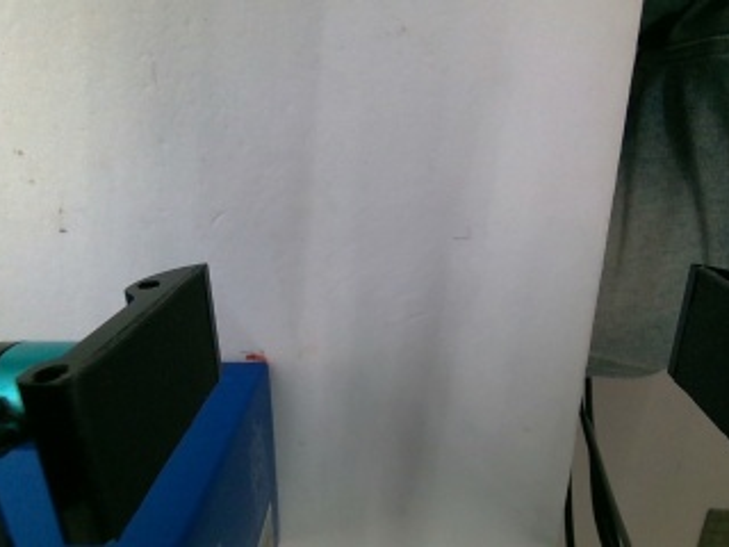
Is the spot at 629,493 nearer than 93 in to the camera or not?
Yes
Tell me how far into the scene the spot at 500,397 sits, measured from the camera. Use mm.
222 mm
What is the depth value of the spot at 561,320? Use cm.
21.1 cm
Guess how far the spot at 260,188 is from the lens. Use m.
0.200 m
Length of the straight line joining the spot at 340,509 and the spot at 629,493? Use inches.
43.2 in
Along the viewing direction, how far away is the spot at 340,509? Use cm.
24.2 cm
